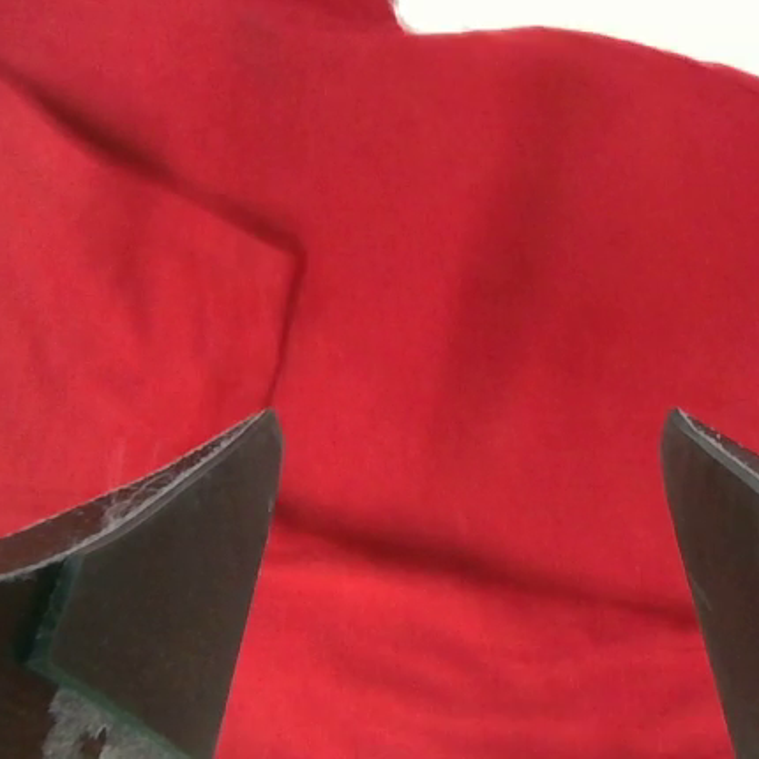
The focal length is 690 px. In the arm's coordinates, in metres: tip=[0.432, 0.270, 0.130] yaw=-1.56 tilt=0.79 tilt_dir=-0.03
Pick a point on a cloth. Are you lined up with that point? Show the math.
Cloth: pixel (219, 195)
Where the gripper would land if it went straight down: (459, 370)
Gap right in the image ≈ -0.083 m
Gap up in the image ≈ 0.065 m
Image right, in the arm's axes = (cos(yaw), sin(yaw)) = (cos(-1.56), sin(-1.56)) = (0.011, -1.000)
Image up, in the arm's axes = (-sin(yaw), cos(yaw)) = (1.000, 0.011)
Move = gap right · image right + gap up · image up = -0.083 · (0.011, -1.000) + 0.065 · (1.000, 0.011) = (0.064, 0.084) m
Target = tip + move = (0.432, 0.270) + (0.064, 0.084) = (0.496, 0.354) m
Length of the move = √(0.064² + 0.084²) = 0.106 m
Lined up (within 0.02 m)? 0.106 ≥ 0.02, so no
